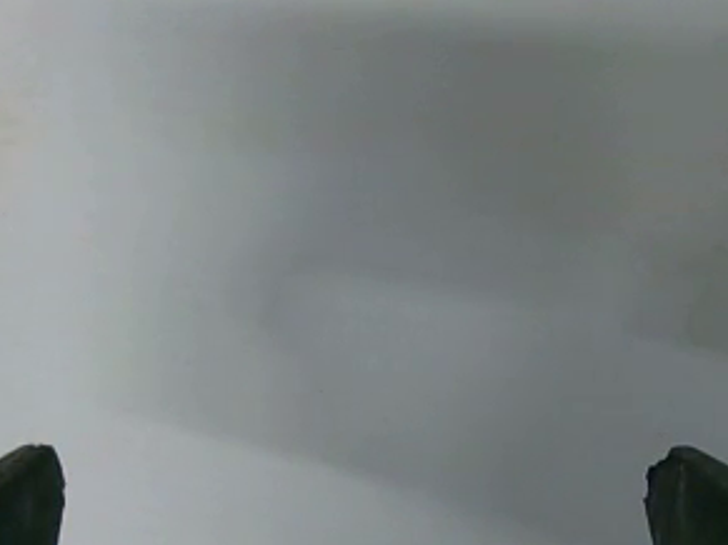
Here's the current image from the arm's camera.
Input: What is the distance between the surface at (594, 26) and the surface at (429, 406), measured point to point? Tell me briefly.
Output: Roughly 82mm.
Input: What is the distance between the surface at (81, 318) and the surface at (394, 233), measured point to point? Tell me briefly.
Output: Roughly 92mm.
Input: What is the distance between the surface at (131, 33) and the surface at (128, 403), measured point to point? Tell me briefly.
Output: Roughly 91mm.
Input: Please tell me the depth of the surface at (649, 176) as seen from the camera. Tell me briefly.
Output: Estimated at 162mm.
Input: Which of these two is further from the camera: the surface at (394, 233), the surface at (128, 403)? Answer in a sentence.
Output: The surface at (128, 403) is further away.
